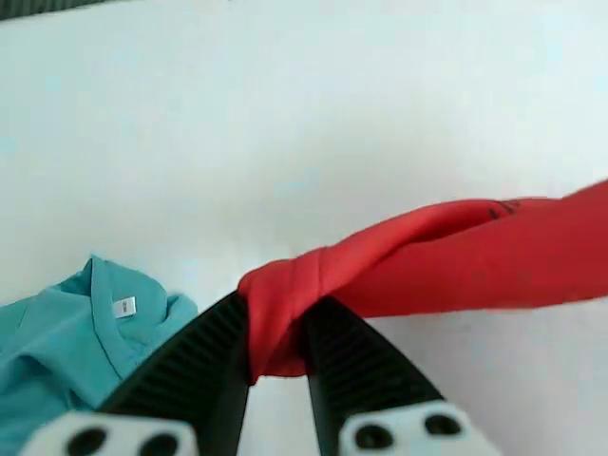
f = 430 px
Depth to the teal shirt at 66,342, please. I need it in cm.
Its depth is about 29.6 centimeters.
How far back from the lens is the surface at 27,355, in cm?
It's about 28.5 centimeters away.
Calculate the distance from the surface at 18,242 to the teal shirt at 66,342. I need it in cm.
Around 15.7 centimeters, point to point.
If you measured from the camera, would the surface at 412,143 or the surface at 462,392 be closer?
the surface at 462,392
The surface at 371,294 vs the surface at 503,411: is the first one farther from the camera? Reply YES or NO.
NO
When you look at this picture and think about how far things are from the camera, which would you say is nearer, the surface at 529,332 or the surface at 18,242?
The surface at 529,332 is nearer the lens.
I'm wondering how far the surface at 462,392 is from the surface at 371,294. I need it in cm.
roughly 22.3 centimeters
distance the surface at 27,355 and the surface at 529,332
I need it in cm.
It's about 35.3 centimeters.
